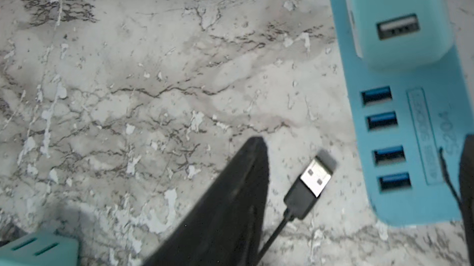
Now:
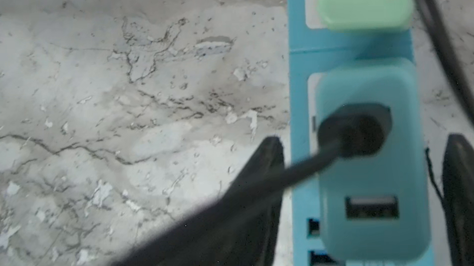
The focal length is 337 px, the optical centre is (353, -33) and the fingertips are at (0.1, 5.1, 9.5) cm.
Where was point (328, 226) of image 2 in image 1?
[365, 48]
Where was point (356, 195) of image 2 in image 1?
[384, 21]
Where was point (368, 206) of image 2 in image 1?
[395, 28]
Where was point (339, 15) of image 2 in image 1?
out of view
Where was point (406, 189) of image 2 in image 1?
[422, 6]
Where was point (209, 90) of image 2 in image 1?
[266, 23]
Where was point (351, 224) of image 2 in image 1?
[384, 42]
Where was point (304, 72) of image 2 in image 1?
out of view
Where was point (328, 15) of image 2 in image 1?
out of view
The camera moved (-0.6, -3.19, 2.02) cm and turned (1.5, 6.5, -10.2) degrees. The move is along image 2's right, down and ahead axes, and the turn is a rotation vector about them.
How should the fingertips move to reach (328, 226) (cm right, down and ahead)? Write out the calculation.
In image 1: (365, 48)
Lens distortion: small
With the camera's turn undone = (365, 48) rotated by (-1.5, -6.5, 10.2) degrees = (311, 55)
Shift in y = 55 - 226 = -171 px
Pixels from centre = 55 - (-33) = 88 px
Depth = (focal length * move down - pixels from centre * move ahead) / shift = (337 * (-3.19) - 88 * 2.02) / (-171) = (-1075.03 - 177.76) / (-171) = -1252.79 / (-171) = 7.3 cm
Right of the camera ≈ -0.6 cm
Down from the camera ≈ 5.2 cm
From the fingertips = (right, down, depth) - fingertips = (-0.6, 5.2, 7.3) - (0.1, 5.1, 9.5) = (-0.7, 0.1, -2.2) cm
If I closed now, would that point be between the fingertips? yes
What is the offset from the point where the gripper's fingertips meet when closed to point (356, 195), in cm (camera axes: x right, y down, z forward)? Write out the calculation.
In image 1: (384, 21)
Lens distortion: small
With the camera's turn undone = (384, 21) rotated by (-1.5, -6.5, 10.2) degrees = (335, 31)
Shift in y = 31 - 195 = -164 px
Pixels from centre = 31 - (-33) = 64 px
Depth = (focal length * move down - pixels from centre * move ahead) / shift = (337 * (-3.19) - 64 * 2.02) / (-164) = (-1075.03 - 129.28) / (-164) = -1204.31 / (-164) = 7.3 cm
Right of the camera ≈ 0.1 cm
Down from the camera ≈ 4.6 cm
From the fingertips = (right, down, depth) - fingertips = (0.1, 4.6, 7.3) - (0.1, 5.1, 9.5) = (0.0, -0.5, -2.2) cm
If I closed now, would that point be between the fingertips? maybe
